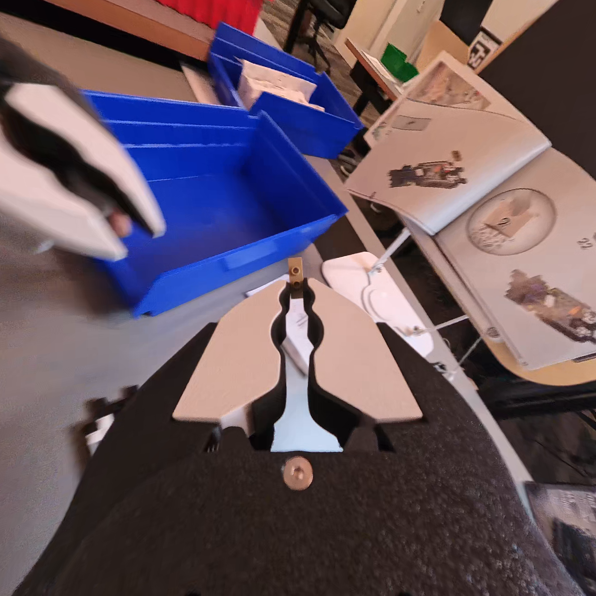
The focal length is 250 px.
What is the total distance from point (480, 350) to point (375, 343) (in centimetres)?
214.3

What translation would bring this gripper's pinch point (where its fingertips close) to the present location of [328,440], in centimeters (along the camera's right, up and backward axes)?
(3.7, -17.5, -15.0)

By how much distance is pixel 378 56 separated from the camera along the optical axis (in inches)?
155.99

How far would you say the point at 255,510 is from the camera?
1.76 inches

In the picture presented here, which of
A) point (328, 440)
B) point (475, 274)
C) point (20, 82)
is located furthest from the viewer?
point (328, 440)

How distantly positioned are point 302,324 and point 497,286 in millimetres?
227

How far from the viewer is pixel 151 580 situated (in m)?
0.038

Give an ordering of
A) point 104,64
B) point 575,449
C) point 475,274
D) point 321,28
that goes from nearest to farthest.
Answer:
point 475,274 → point 104,64 → point 575,449 → point 321,28

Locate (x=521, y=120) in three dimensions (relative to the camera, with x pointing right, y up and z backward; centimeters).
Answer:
(22.5, 17.8, -25.1)

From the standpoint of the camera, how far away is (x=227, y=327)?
0.305 feet

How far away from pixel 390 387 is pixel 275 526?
4.4cm

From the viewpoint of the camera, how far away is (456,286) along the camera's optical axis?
0.954ft

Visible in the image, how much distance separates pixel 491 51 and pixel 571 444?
3167mm

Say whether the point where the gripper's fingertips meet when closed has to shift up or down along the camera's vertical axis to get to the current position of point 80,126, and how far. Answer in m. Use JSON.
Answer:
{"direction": "up", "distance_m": 0.082}

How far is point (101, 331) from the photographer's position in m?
0.241

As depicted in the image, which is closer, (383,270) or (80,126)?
(80,126)

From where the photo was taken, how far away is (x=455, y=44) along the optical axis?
139.2 centimetres

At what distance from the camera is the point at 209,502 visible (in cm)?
4.6

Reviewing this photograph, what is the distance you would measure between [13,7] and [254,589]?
741 millimetres

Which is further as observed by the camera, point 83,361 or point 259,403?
point 83,361

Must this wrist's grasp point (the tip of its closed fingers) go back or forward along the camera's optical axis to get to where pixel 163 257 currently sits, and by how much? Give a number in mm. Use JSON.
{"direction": "forward", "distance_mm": 161}

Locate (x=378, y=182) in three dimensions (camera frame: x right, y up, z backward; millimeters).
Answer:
(103, 147, -320)

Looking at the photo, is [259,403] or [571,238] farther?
[571,238]

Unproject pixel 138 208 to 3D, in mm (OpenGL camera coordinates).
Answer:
(-84, 47, -133)

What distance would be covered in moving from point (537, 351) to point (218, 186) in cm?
46.5

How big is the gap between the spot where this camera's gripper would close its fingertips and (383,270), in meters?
0.413

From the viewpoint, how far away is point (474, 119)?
0.889 ft
